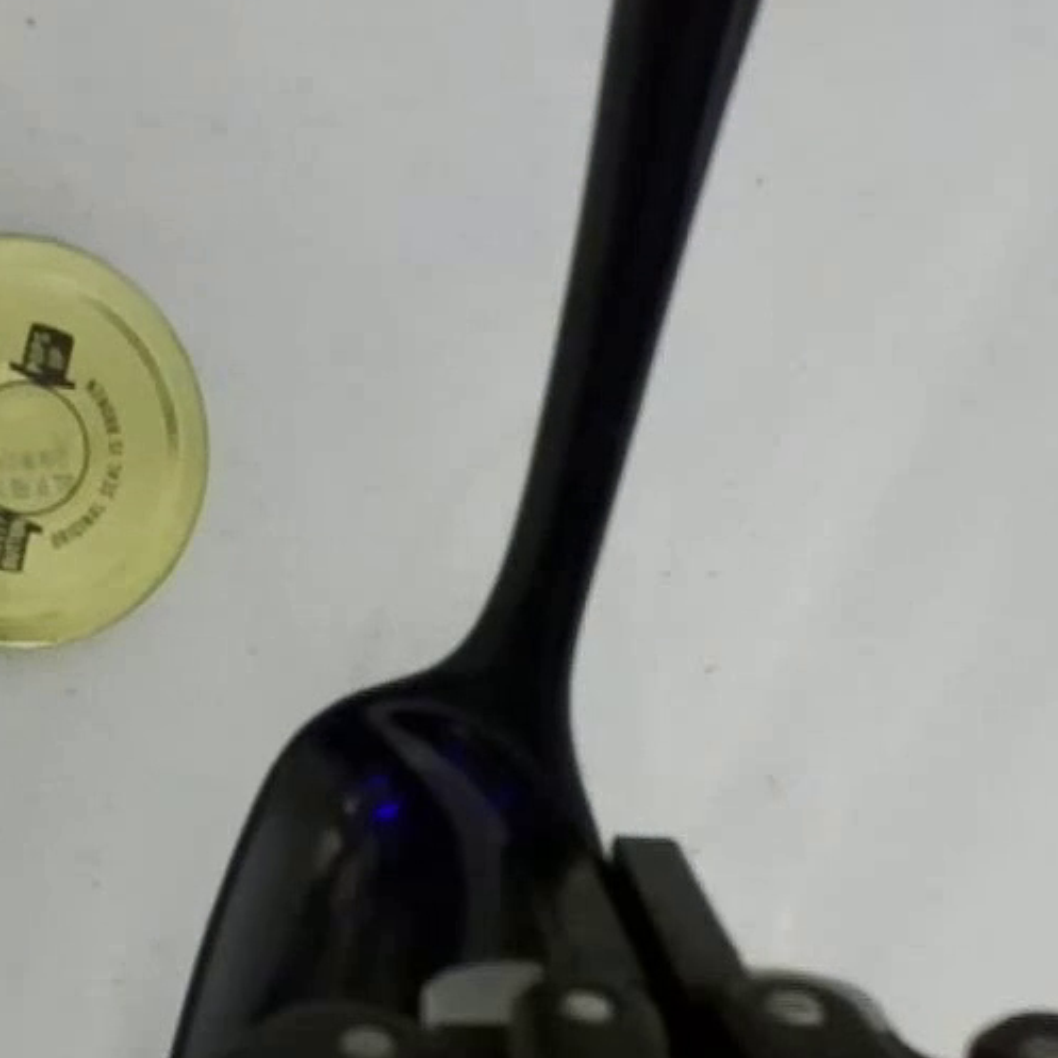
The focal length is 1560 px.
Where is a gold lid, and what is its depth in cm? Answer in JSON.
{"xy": [3, 388], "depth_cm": 25.0}
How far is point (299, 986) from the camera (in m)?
0.159
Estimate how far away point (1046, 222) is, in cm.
38.7
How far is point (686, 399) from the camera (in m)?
0.337
